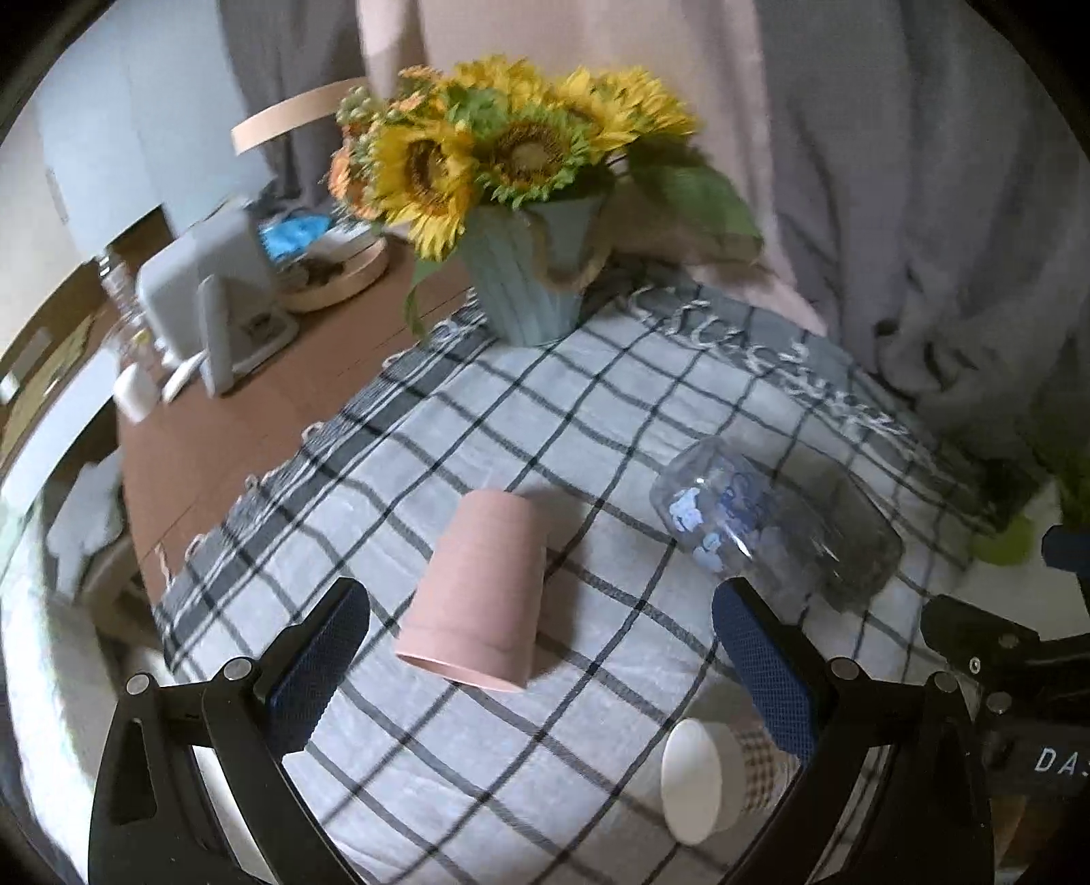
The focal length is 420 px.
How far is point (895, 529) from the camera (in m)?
0.268
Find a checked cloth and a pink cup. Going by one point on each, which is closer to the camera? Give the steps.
Checked cloth: pixel (614, 436), depth ≈ 33.4 cm
Pink cup: pixel (481, 589), depth ≈ 19.9 cm
Compare the depths: 19.9 < 33.4
Closer: pink cup
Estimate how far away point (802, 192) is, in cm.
28.6
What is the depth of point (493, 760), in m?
0.200
